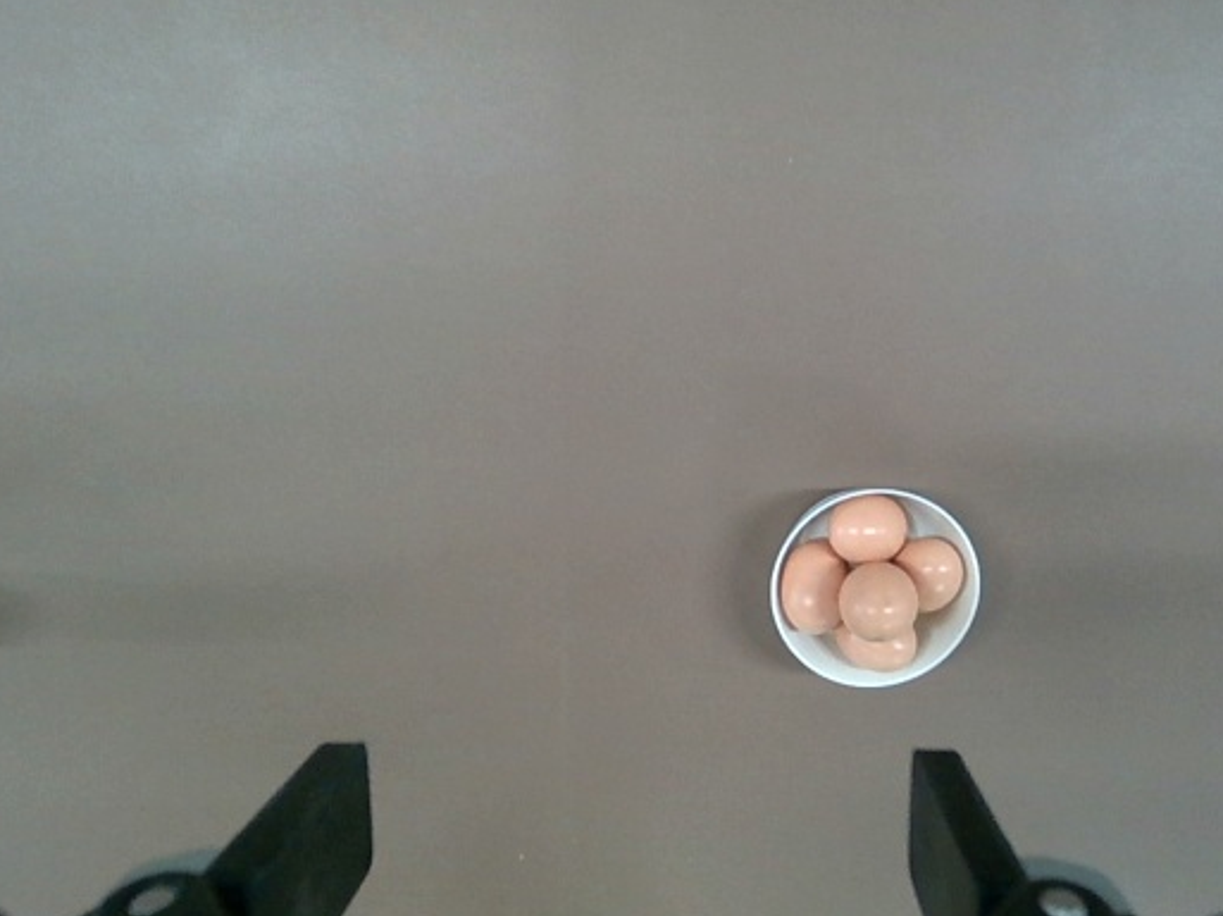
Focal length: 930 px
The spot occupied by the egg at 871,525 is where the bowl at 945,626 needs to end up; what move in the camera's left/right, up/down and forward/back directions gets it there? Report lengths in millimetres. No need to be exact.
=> 47 left, 61 up, 22 back
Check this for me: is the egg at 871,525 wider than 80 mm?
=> no
